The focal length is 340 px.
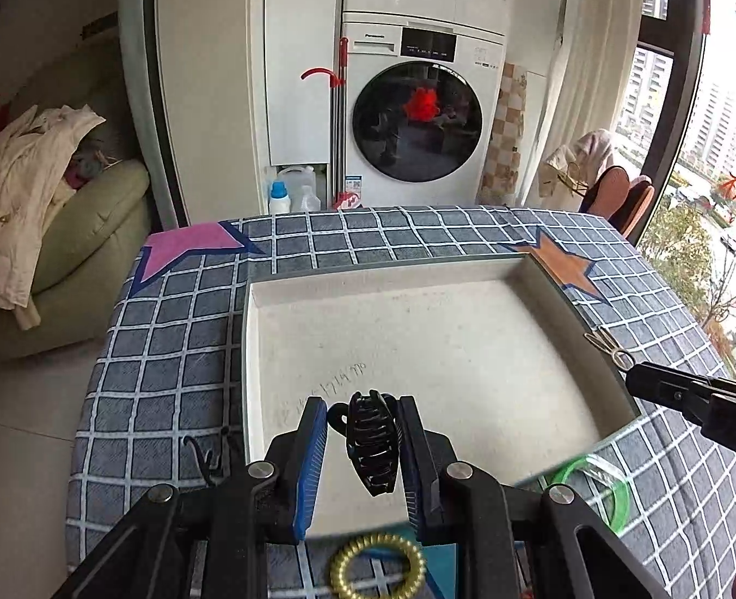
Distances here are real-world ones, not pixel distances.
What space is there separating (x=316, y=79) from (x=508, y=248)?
1.000m

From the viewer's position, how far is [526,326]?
1.002 ft

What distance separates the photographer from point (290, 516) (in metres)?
0.059

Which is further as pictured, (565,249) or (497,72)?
(497,72)

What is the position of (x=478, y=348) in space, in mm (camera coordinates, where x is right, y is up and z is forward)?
(97, -42, 281)

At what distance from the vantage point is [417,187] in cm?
131.8

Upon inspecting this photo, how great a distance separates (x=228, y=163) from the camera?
34.80 inches

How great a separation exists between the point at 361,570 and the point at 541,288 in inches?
12.21

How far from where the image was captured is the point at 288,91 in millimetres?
1022

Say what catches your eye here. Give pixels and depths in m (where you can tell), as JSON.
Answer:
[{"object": "black hairpin", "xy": [205, 457], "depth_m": 0.197}, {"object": "gold spiral hair tie", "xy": [379, 572]}, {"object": "green bangle", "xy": [594, 484]}, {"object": "clip", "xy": [609, 348]}, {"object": "washing machine", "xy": [420, 111], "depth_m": 1.093}, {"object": "shallow white tray", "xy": [466, 274], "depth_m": 0.337}]

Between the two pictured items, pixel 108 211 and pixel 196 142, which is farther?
pixel 196 142

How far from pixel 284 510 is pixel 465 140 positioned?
138.0 cm

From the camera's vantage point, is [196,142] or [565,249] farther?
[196,142]

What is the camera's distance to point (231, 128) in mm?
810

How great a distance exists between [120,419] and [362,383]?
0.206 meters

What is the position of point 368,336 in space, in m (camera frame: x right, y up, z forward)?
(0.001, -0.031, 0.284)

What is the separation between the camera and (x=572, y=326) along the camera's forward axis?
0.929 ft

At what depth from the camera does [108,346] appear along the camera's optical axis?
0.842 feet
